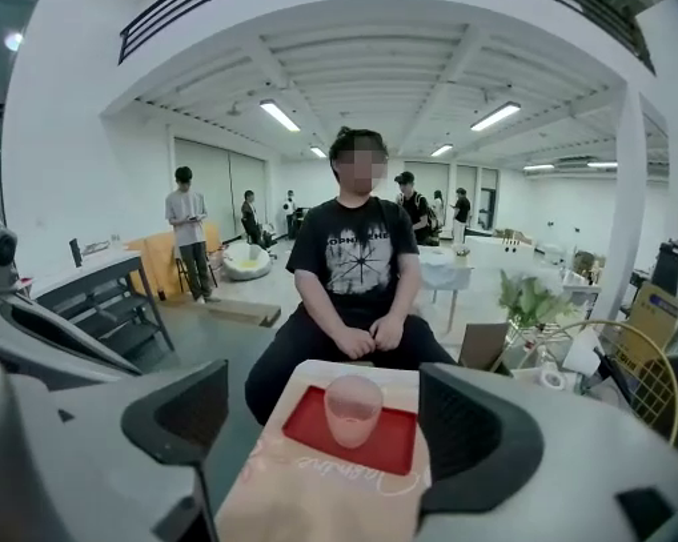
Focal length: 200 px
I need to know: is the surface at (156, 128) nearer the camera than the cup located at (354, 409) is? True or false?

false

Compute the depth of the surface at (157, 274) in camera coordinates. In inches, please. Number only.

79.3

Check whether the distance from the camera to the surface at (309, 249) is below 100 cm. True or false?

true

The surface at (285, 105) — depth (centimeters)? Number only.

245.5

